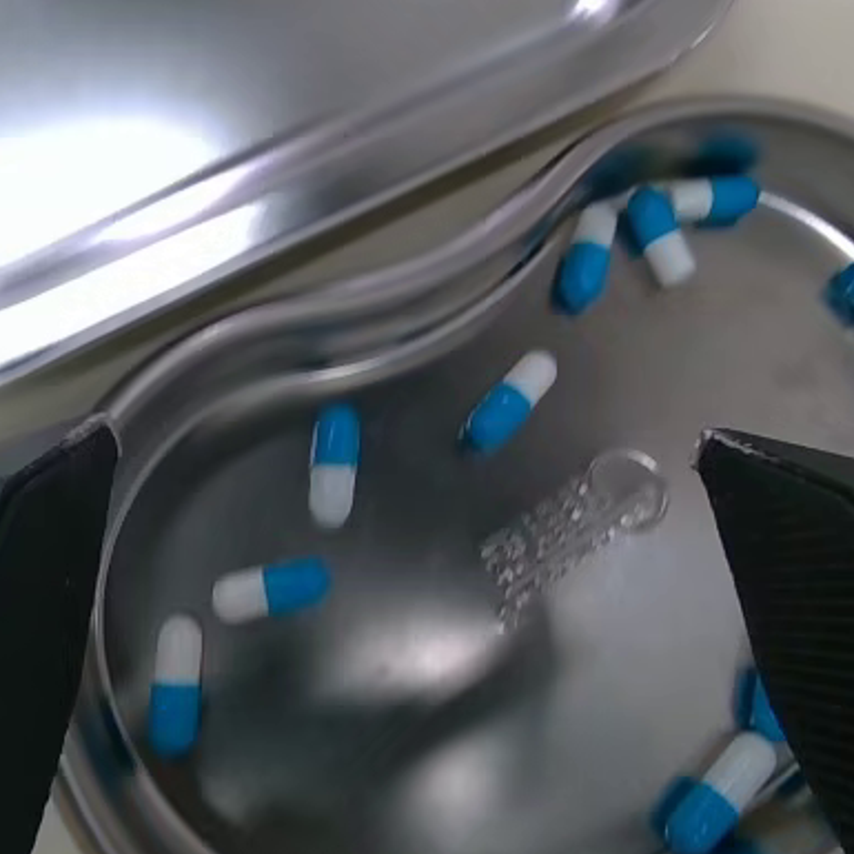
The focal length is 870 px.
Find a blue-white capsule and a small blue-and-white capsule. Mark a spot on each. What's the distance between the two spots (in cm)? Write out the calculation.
Blue-white capsule: at (710, 808), depth ≈ 13.7 cm
Small blue-and-white capsule: at (174, 717), depth ≈ 13.6 cm
Offset in the image plane ≈ 8.6 cm
Depth offset = 13.7 - 13.6 = 0.1 cm
Straight-line distance = √(offset in the image plane² + depth offset²) = √(8.6² + 0.1²) = 8.6 cm
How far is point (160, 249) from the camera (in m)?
0.137
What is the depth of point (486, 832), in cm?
13.8
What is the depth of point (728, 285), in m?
0.167
